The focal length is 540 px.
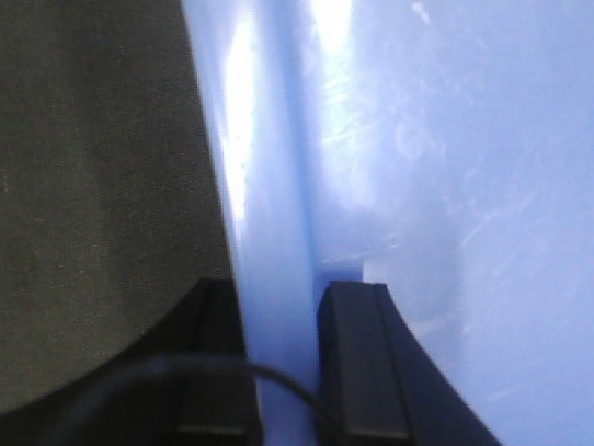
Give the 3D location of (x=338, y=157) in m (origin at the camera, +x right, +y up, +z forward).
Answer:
(0.011, 0.017, 0.141)

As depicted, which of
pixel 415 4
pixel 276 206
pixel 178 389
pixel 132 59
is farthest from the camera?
pixel 132 59

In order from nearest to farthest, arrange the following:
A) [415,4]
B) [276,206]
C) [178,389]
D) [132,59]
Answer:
[178,389]
[276,206]
[415,4]
[132,59]

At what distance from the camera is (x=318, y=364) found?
102mm

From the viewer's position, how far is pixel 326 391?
8.8cm

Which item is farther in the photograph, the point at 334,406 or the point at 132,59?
the point at 132,59

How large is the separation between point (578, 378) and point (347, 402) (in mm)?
112

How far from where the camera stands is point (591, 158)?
14.5 cm

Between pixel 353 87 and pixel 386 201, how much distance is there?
0.03 meters

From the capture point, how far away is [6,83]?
0.28m

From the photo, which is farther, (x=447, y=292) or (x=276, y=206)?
(x=447, y=292)

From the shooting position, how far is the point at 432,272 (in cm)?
15.1

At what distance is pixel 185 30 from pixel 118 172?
79 millimetres

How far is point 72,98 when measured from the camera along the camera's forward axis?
0.28 meters

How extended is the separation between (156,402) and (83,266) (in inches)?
9.45

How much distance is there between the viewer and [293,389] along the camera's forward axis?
0.10 m

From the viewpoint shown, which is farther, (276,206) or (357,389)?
(276,206)

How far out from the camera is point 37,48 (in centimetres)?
27.2

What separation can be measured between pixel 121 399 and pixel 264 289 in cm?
3.6

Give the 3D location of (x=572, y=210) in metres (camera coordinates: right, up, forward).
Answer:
(0.074, 0.003, 0.148)

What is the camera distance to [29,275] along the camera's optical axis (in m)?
0.28

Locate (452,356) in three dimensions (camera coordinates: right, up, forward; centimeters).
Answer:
(4.4, -3.8, 15.8)

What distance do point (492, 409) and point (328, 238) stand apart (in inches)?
2.79
